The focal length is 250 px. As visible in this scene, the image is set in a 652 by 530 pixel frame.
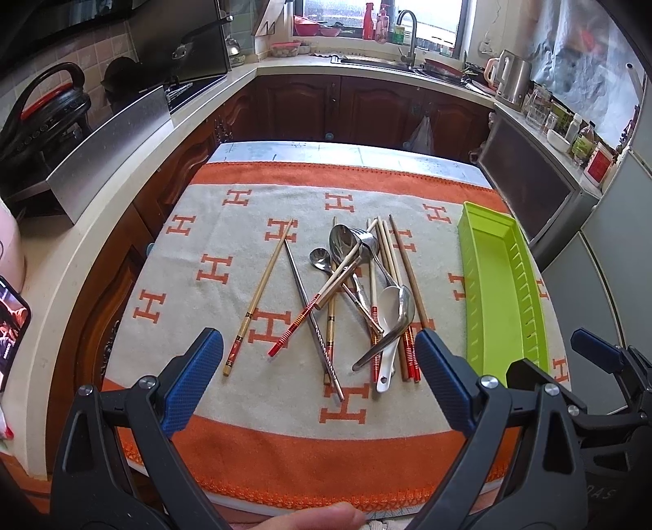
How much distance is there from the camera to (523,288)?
287 millimetres

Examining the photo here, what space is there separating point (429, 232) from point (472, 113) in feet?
3.117

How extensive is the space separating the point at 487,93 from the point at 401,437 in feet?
4.811

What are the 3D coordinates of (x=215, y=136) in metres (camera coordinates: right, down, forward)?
(-0.300, -0.345, 0.620)

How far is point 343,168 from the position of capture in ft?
1.539

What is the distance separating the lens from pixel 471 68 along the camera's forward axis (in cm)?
91.5

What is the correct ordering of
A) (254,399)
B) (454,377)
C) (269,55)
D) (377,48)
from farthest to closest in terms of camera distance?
(377,48) → (269,55) → (254,399) → (454,377)

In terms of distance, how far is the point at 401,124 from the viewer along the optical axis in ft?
3.190

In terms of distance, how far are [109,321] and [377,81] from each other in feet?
3.738

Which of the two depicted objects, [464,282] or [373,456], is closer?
[373,456]

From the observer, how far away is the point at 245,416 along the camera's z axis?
0.688 ft

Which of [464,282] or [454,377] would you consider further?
[464,282]

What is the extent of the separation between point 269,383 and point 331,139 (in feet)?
3.498

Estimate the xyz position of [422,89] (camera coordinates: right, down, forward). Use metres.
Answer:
(0.436, -0.706, 0.823)

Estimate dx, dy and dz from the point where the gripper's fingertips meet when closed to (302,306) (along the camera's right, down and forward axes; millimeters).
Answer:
(-20, 25, 161)

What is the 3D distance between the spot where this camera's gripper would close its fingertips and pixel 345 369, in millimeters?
148

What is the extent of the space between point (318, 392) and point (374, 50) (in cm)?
161.9

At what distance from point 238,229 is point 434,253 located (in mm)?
296

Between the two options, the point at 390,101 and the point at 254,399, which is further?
the point at 390,101

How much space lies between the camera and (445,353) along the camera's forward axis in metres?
0.087

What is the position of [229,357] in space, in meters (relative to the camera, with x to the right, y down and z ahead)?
(-0.097, 0.110, 0.244)

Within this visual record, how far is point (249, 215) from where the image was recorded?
15.05 inches

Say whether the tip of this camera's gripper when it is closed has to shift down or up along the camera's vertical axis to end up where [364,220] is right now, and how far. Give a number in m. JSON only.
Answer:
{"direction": "up", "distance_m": 0.090}

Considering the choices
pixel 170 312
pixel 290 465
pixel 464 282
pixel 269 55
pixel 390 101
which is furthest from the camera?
pixel 269 55

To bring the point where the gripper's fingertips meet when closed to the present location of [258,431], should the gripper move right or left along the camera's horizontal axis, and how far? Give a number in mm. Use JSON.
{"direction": "left", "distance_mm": 60}

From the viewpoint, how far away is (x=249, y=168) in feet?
1.513

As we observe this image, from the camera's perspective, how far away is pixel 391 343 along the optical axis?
0.250 meters
